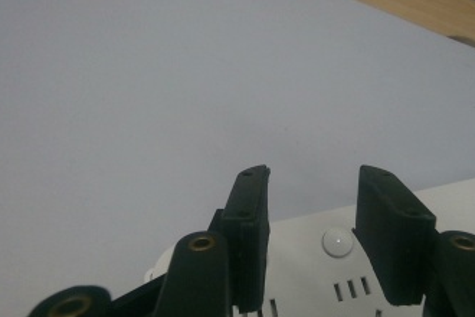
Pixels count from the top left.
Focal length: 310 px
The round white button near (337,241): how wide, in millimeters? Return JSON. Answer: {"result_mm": 14}
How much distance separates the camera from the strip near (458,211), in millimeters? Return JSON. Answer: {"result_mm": 156}
